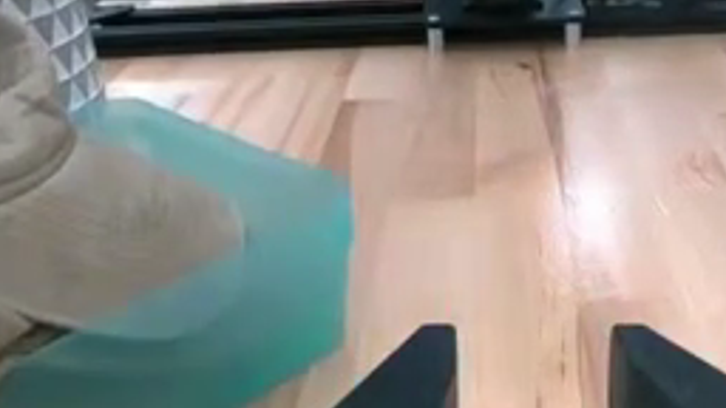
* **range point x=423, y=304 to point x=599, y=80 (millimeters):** 294
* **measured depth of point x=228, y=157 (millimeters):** 393
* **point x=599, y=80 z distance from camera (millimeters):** 627
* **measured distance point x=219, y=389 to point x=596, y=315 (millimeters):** 158
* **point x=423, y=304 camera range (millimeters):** 403
